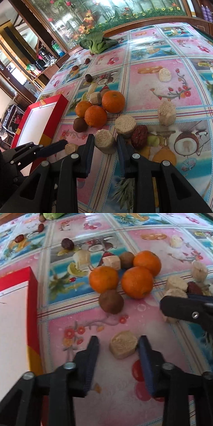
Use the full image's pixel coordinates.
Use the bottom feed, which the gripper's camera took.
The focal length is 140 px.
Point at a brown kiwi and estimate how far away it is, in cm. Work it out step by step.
Pixel: (111, 301)
Endpoints: (105, 291), (118, 313)
Size in the image = √((118 - 105)² + (313 - 291)²) = 26 px
Actual size ≈ 2.5 cm
Distance = focal length · actual size / size in the image = 140 · 2.5 / 26 = 13.5 cm
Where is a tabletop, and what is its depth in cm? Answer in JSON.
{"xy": [164, 223], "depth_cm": 27.2}
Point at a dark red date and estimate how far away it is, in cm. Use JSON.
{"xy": [194, 288], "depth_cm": 14.7}
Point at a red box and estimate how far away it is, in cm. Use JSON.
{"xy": [32, 283], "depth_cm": 14.7}
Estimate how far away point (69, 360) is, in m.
0.118
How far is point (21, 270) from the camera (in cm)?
14.9
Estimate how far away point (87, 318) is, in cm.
14.3
